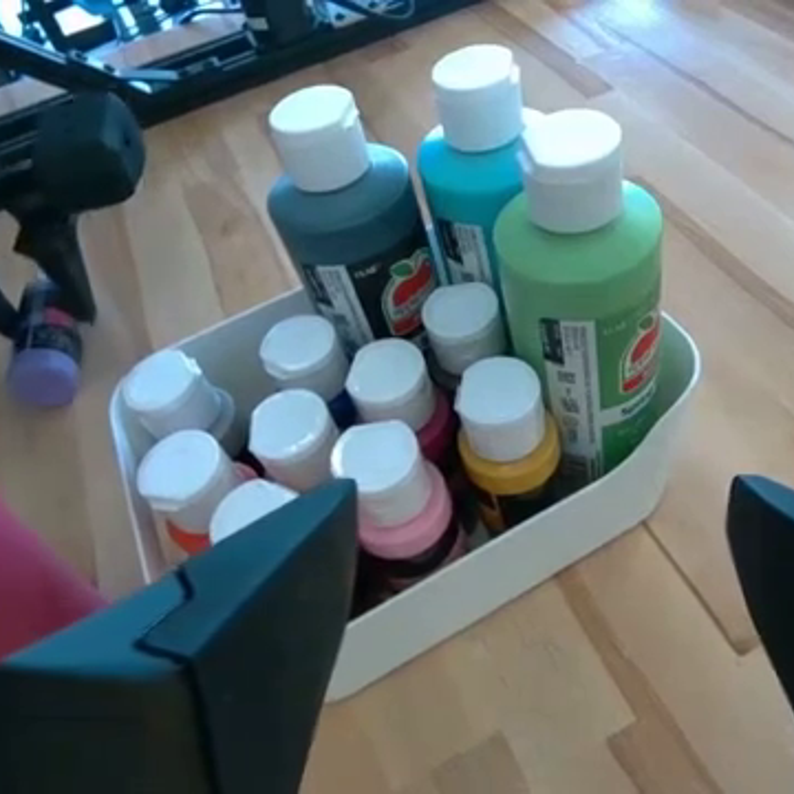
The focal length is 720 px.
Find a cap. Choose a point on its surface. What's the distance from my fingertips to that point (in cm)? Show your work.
Where the fingertips would meet: pixel (563, 513), depth: about 10.9 cm
Cap: pixel (316, 131), depth: about 21.6 cm
Ahead = object depth - fingertip depth = 21.6 - 10.9 = 10.7 cm
Right of the fingertips: about -6.4 cm
Down from the fingertips: about -9.6 cm
Distance = sqrt(ahead^2 + right^2 + down^2) = sqrt(10.7^2 + (-6.4)^2 + (-9.6)^2) = 15.7 cm
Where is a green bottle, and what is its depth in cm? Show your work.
Location: (576, 234)
Opposite edges: (503, 295), (658, 300)
Apparent size = sqrt((658 - 503)^2 + (300 - 295)^2) = 155 px
Physical size: about 4.5 cm
Depth = focal length * physical size / apparent size = 720 * 4.5 / 155 = 20.9 cm
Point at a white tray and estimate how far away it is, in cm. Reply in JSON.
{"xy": [523, 559], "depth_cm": 26.1}
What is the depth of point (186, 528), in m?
0.227
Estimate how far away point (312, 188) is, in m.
0.231
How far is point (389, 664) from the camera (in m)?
0.269
